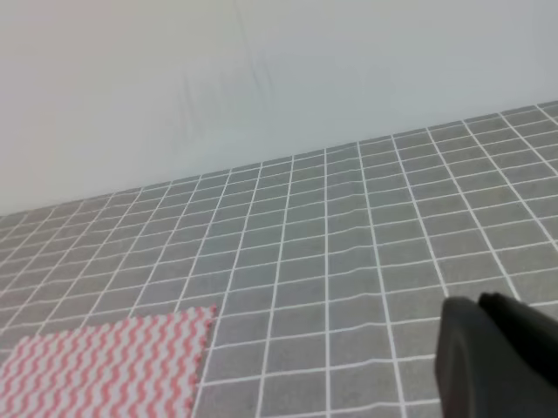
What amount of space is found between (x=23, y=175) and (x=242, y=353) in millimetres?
469

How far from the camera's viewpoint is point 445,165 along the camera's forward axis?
544mm

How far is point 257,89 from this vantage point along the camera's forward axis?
24.27 inches

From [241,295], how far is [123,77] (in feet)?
1.12

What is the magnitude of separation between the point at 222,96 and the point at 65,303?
30.1cm

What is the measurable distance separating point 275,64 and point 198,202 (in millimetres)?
179

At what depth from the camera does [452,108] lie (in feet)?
2.03

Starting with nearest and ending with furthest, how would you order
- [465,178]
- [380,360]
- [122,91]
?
[380,360]
[465,178]
[122,91]

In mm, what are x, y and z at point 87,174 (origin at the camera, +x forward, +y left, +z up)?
(679, 231, 64)

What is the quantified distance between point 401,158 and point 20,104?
0.45m

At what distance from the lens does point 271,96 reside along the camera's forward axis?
62.0 cm

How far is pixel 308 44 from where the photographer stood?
58.9cm

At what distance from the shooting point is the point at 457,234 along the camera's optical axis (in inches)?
16.86

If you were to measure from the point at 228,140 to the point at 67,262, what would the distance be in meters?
0.24

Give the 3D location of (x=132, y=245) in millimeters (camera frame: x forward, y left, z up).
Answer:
(524, 135, -20)

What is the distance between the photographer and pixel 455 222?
445 mm

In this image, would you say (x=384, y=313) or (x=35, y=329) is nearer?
(x=384, y=313)

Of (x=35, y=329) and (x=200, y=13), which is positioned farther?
(x=200, y=13)

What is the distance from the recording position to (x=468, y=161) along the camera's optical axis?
541 mm

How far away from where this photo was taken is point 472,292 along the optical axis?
364 millimetres

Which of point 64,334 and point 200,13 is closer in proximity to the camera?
point 64,334

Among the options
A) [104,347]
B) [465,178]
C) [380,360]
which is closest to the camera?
[380,360]

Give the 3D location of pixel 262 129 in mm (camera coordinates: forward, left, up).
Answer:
(640, 8, 116)
